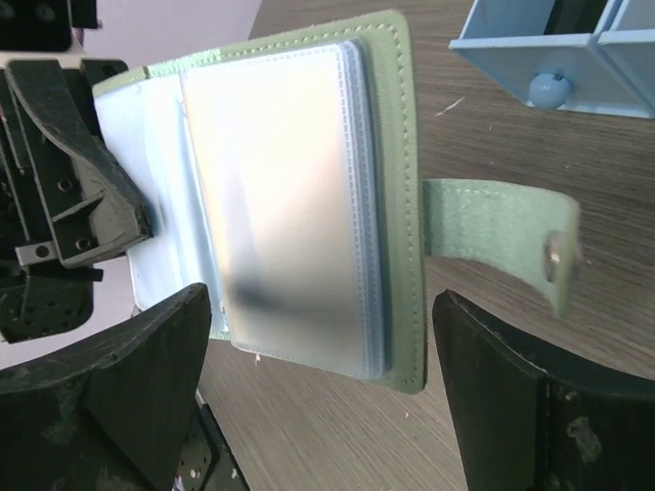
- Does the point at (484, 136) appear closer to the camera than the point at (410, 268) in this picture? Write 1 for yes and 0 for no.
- 0
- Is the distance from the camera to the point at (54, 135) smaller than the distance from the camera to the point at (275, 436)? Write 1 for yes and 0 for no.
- 1
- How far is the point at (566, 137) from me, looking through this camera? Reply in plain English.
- About 24.5 cm.
